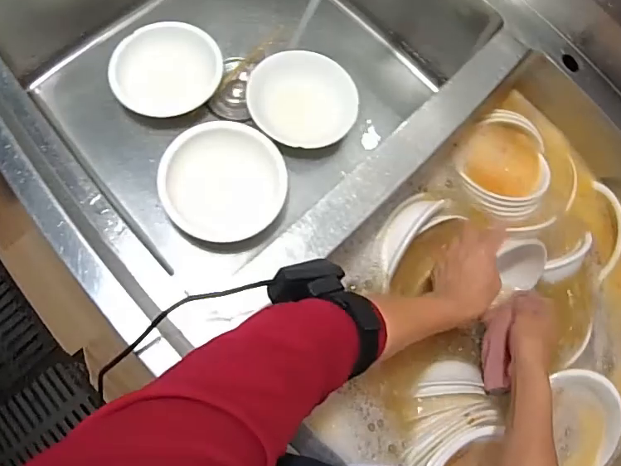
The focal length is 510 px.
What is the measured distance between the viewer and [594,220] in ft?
2.36

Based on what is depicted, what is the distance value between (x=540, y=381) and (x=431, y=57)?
58.7cm

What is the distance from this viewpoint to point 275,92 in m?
0.75

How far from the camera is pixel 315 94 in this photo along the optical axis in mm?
751

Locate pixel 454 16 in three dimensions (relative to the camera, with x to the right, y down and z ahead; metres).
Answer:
(0.240, -0.340, 0.747)

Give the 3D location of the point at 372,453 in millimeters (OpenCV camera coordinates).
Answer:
(76, 259, 554)

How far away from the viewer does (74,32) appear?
2.459 feet

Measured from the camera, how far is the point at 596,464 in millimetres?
598

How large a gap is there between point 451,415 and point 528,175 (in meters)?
0.35

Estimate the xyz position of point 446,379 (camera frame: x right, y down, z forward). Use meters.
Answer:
(0.169, 0.183, 0.598)

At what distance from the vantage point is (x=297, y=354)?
1.058 feet

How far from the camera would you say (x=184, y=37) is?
2.412 feet

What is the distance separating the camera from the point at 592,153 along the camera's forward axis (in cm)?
73.1

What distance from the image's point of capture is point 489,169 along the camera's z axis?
0.69 m
